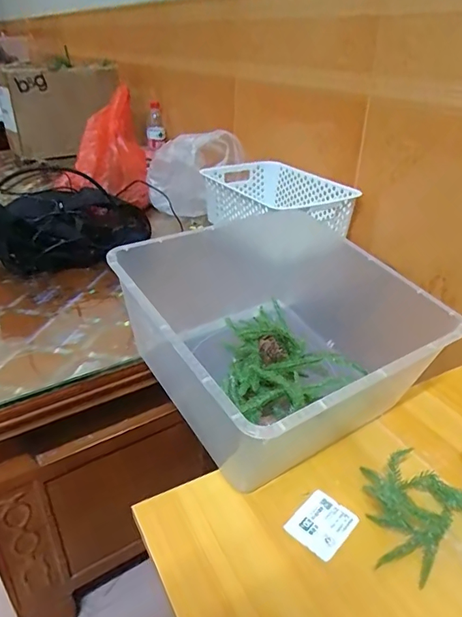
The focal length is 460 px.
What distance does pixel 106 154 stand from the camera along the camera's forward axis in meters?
1.144

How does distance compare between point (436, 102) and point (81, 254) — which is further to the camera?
point (81, 254)

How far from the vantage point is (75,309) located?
2.410ft

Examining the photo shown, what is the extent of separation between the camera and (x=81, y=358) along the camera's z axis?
0.614 metres

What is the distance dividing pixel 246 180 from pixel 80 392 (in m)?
0.705

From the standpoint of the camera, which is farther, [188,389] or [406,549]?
[188,389]

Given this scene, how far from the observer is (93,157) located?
44.93 inches

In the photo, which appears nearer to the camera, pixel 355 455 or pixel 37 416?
pixel 355 455

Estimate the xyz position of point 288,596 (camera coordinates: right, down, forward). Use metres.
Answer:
(0.048, 0.237, 0.377)

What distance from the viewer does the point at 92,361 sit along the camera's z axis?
0.600m

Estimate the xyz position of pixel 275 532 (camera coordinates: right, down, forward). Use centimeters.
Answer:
(4.1, 20.9, 42.6)

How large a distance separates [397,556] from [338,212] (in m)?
0.622

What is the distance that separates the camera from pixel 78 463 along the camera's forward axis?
0.666m

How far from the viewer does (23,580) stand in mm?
711

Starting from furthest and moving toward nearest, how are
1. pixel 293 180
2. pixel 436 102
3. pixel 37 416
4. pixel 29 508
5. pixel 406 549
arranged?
pixel 293 180, pixel 436 102, pixel 29 508, pixel 37 416, pixel 406 549

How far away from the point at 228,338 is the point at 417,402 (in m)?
0.264

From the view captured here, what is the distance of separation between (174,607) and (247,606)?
0.059 metres

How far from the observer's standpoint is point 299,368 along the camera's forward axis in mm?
532

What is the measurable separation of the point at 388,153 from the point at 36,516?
82.6 cm

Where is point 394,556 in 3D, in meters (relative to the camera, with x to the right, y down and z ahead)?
(0.145, 0.220, 0.405)

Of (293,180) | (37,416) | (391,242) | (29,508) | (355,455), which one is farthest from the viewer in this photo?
(293,180)

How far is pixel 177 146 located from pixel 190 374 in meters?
0.630

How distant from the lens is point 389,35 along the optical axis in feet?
2.396
